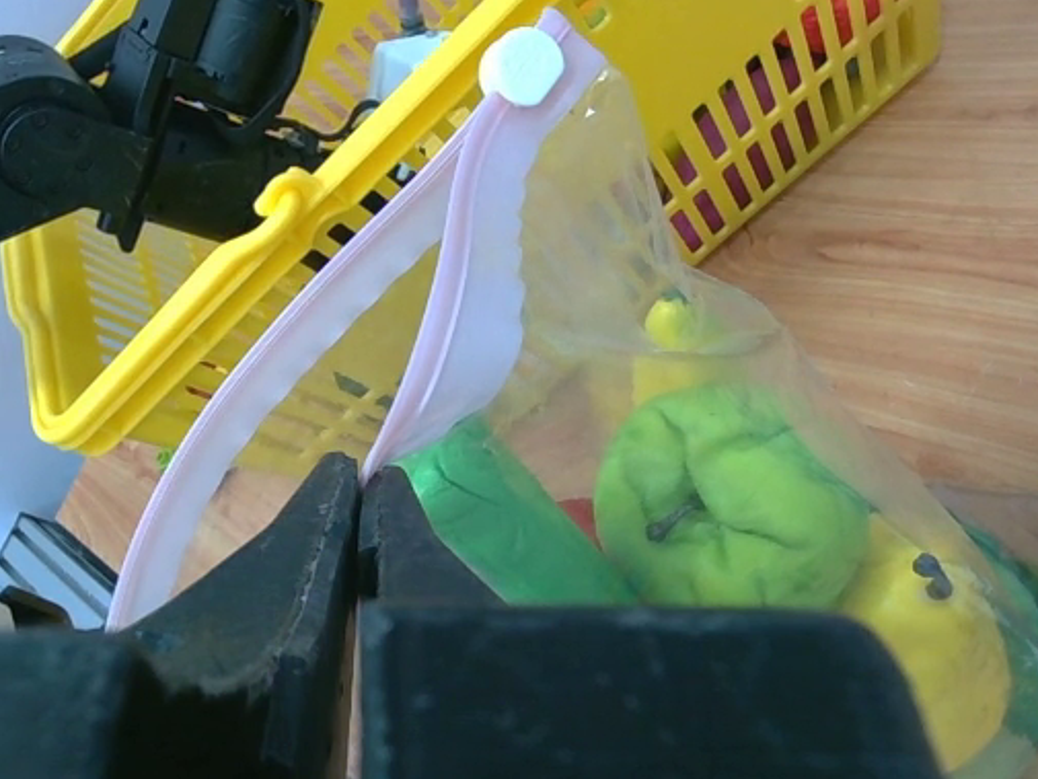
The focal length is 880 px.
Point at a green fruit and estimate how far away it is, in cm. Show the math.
Pixel: (730, 521)
Edges: (594, 492), (862, 498)
Size in the image = √((862 - 594)² + (498 - 492)²) = 268 px
Actual size ≈ 7.2 cm
Distance = focal length × actual size / size in the image = 880 × 7.2 / 268 = 23.6 cm
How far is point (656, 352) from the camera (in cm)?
23.0
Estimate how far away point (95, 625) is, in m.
0.69
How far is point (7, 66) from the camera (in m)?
0.34
